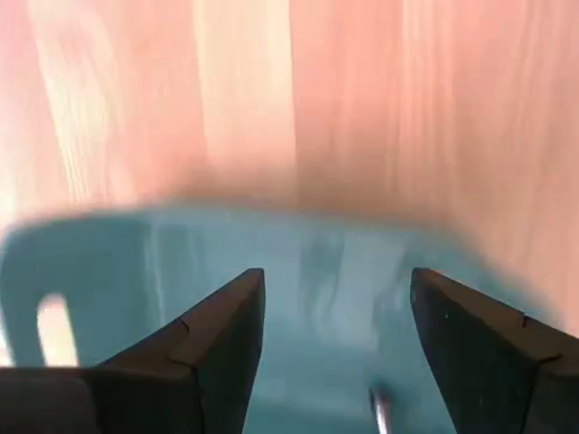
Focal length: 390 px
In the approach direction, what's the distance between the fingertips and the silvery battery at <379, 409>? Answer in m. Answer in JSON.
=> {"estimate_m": 0.076}
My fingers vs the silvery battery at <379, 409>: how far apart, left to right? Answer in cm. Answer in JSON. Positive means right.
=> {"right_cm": 3.0}
